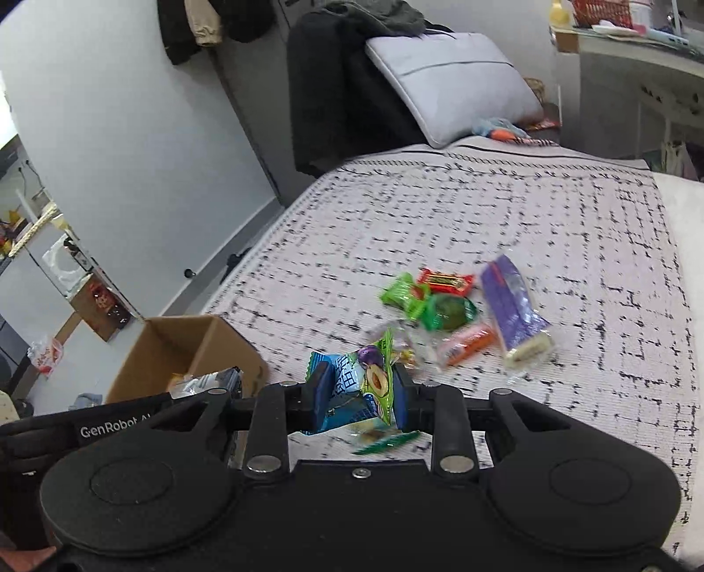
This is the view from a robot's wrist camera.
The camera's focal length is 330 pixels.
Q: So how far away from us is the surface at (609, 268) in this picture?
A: About 27.9 centimetres.
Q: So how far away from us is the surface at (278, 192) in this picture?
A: About 167.8 centimetres.
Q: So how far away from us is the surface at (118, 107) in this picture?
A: About 90.6 centimetres.
